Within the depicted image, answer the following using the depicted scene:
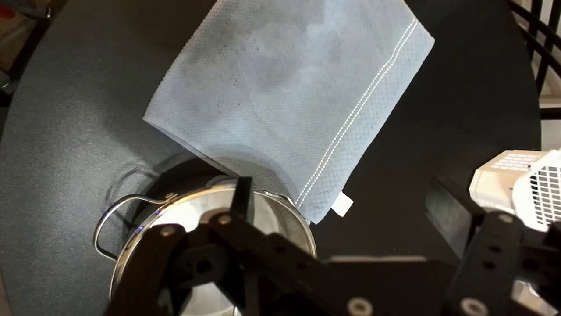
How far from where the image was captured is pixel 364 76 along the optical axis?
1.842 ft

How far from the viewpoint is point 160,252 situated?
0.10 meters

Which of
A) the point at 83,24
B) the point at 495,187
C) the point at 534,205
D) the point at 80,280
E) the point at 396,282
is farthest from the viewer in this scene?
the point at 534,205

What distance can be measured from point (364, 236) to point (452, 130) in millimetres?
289

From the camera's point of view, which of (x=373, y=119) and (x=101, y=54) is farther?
(x=373, y=119)

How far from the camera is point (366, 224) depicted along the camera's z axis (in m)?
0.61

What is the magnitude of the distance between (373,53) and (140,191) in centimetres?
43.9

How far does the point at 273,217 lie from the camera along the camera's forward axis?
0.52 m

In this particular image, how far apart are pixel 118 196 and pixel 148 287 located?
0.41 meters

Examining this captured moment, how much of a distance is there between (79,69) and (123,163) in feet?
0.43

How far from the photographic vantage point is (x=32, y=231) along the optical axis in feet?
1.35

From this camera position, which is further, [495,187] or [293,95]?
[495,187]

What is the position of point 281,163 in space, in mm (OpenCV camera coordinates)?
(-1, 7, 517)

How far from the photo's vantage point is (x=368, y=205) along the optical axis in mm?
610

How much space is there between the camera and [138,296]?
0.08m

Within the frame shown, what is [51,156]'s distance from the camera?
0.41 m

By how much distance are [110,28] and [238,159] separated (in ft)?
0.78

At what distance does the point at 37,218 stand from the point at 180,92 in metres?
0.24

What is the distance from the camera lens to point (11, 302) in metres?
0.41

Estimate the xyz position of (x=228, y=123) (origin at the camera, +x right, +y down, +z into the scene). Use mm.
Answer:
(-79, -52, 473)

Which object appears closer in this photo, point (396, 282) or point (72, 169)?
point (396, 282)

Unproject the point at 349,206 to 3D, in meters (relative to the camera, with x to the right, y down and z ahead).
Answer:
(0.124, 0.087, 0.592)

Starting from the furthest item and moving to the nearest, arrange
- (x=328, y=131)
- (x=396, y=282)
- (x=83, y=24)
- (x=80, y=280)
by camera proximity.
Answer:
(x=328, y=131) > (x=80, y=280) > (x=83, y=24) > (x=396, y=282)
